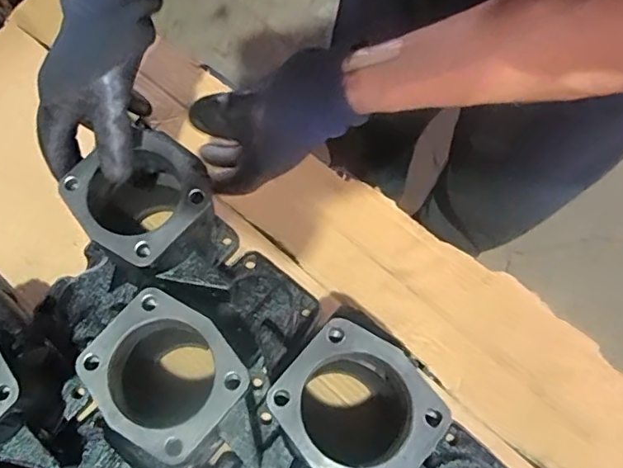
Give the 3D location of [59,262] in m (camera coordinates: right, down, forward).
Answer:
(-0.243, 0.027, 0.506)

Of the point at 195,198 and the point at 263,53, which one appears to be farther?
the point at 263,53

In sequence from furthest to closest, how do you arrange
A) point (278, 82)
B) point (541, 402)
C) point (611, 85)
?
1. point (541, 402)
2. point (278, 82)
3. point (611, 85)

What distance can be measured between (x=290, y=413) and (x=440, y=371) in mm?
188

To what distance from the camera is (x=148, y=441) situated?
1.127ft

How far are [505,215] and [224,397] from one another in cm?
47.7

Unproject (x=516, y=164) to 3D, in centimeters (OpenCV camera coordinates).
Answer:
(24.0, -8.2, 69.8)

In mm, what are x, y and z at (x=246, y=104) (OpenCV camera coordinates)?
(-47, -92, 392)

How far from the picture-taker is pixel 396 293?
52.6 cm

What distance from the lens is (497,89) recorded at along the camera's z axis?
0.356 m

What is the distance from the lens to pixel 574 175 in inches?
26.09

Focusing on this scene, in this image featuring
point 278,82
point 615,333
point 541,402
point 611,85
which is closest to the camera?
point 611,85

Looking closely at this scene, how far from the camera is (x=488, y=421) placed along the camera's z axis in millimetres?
491

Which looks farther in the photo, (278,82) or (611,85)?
(278,82)

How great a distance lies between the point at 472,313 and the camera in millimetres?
530

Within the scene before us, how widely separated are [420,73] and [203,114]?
0.535 feet

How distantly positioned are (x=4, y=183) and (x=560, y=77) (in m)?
0.506

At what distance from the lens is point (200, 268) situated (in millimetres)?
454

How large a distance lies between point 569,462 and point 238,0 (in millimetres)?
1244

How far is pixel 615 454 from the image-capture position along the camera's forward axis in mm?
485

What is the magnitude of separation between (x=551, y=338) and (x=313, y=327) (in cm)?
21.5

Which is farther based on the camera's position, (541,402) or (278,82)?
(541,402)

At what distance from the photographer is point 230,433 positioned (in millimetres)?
408
